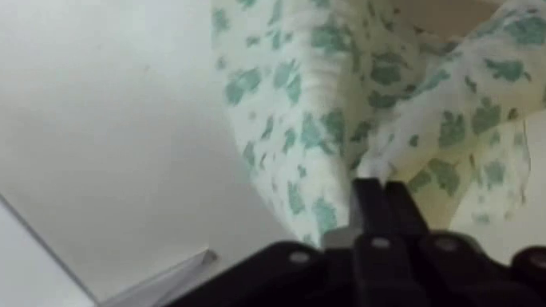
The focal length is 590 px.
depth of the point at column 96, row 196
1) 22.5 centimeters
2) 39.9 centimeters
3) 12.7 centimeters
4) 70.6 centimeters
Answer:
2
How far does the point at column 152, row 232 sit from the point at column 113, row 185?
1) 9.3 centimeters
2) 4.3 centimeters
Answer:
2
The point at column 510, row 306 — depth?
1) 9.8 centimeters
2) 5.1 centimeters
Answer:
1
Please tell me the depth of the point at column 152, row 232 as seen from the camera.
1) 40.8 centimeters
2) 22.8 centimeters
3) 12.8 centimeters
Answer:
1
